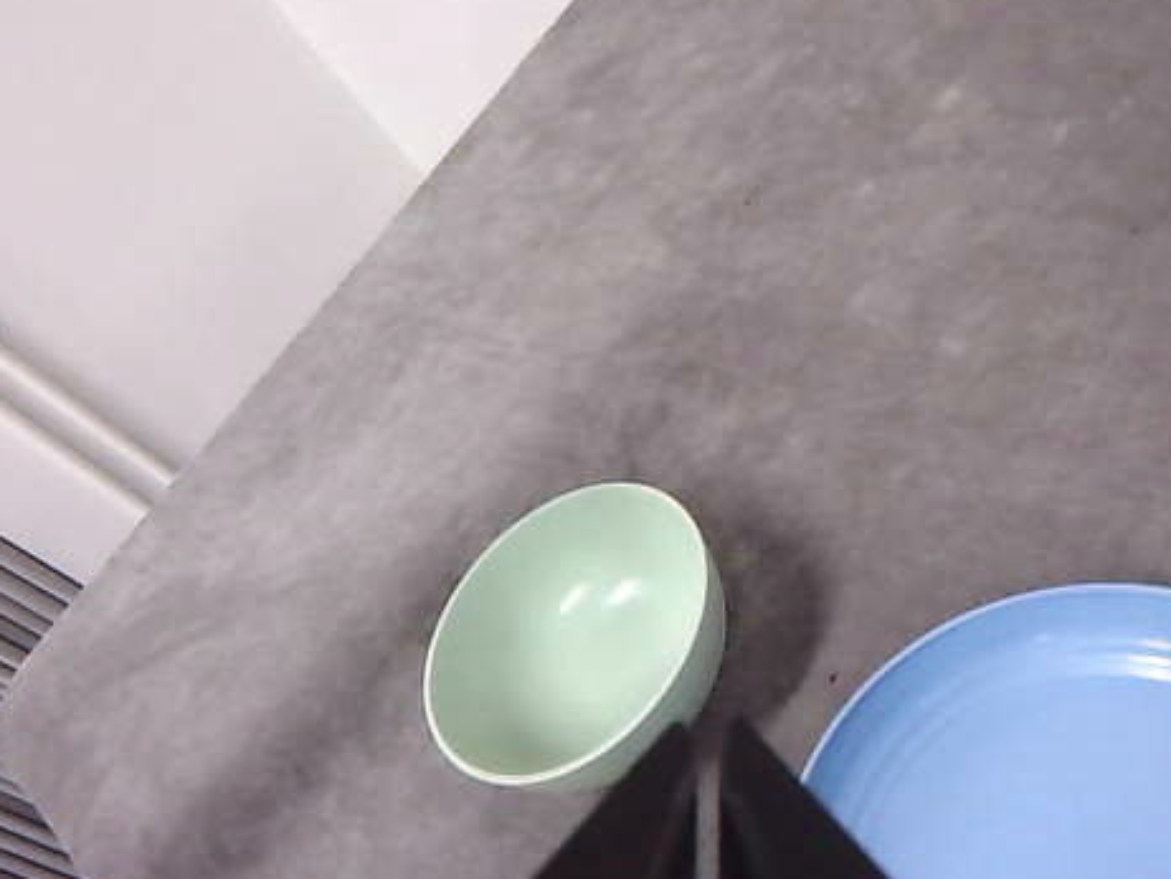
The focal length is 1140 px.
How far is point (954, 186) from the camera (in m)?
0.58
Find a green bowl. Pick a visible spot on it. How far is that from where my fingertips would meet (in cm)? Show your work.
Where the fingertips would meet: pixel (711, 759), depth ~ 12.3 cm
Green bowl: pixel (574, 632), depth ~ 52.4 cm
Ahead = object depth - fingertip depth = 52.4 - 12.3 = 40.1 cm
Right of the fingertips ~ -6.0 cm
Down from the fingertips ~ 3.8 cm
Straight-line distance = sqrt(ahead**2 + right**2 + down**2) = sqrt(40.1**2 + (-6.0)**2 + 3.8**2) = 40.7 cm
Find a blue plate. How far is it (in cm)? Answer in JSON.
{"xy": [1151, 832], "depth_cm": 35.5}
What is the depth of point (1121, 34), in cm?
58.3
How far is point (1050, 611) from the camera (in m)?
0.39
